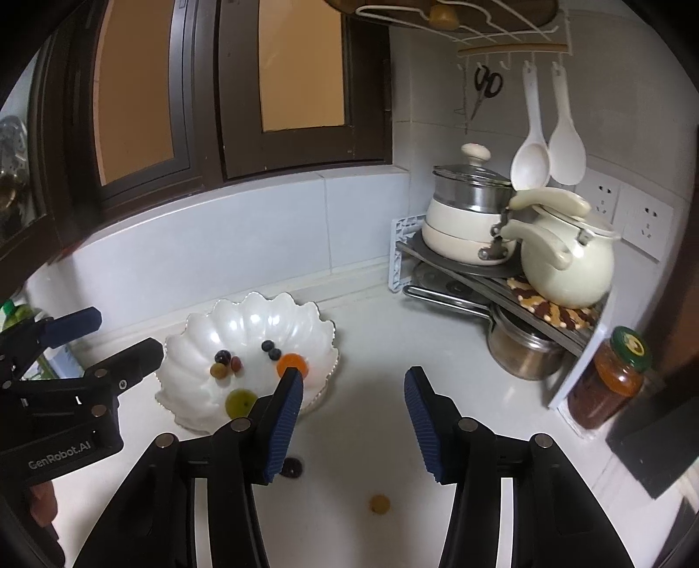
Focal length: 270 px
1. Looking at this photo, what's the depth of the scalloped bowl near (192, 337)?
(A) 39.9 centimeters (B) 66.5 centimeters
A
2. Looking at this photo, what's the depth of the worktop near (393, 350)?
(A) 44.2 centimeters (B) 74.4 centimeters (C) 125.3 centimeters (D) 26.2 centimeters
A
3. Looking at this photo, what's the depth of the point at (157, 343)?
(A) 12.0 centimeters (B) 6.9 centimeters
A
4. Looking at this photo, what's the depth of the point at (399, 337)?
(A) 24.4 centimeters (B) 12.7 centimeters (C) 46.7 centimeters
C
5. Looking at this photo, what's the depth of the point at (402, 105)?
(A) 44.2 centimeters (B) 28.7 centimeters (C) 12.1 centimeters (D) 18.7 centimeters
A
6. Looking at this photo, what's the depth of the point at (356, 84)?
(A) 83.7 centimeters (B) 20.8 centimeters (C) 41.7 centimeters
C
